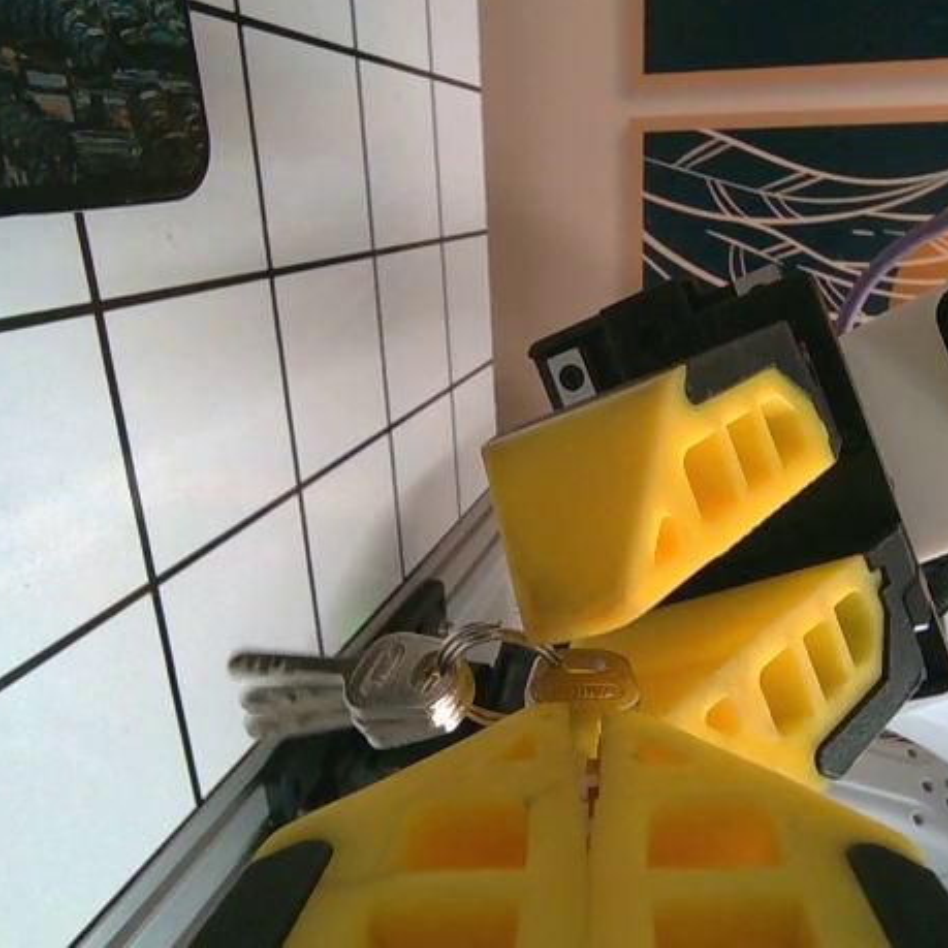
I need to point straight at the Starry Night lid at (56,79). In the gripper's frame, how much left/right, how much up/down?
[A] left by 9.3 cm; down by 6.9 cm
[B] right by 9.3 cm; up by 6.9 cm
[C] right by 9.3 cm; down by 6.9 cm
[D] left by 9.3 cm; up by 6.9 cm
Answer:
[D] left by 9.3 cm; up by 6.9 cm
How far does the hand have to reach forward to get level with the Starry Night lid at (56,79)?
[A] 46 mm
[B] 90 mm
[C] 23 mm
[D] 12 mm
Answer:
[B] 90 mm
